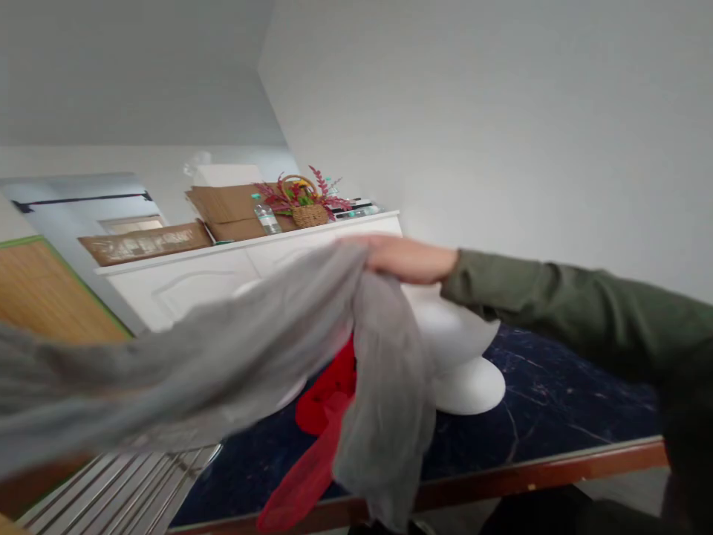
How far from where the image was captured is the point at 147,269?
839mm

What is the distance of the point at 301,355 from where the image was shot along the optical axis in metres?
0.150

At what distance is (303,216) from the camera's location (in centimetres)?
102.3

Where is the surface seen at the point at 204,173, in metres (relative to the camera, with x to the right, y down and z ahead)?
(-0.590, -0.486, 1.000)

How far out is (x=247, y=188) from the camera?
102.5 centimetres

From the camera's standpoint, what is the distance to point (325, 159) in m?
1.727

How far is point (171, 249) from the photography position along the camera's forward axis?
87.8 cm

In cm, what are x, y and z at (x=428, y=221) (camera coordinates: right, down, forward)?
(42.6, -35.2, 133.5)

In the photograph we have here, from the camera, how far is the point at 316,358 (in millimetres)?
158

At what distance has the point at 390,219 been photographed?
1.280m

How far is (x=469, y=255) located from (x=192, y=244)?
0.986 meters

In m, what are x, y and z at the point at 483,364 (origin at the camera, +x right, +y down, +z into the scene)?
(0.241, 0.243, 0.411)

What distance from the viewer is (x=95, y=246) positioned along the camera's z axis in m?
0.822

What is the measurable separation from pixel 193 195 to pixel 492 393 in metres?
1.233
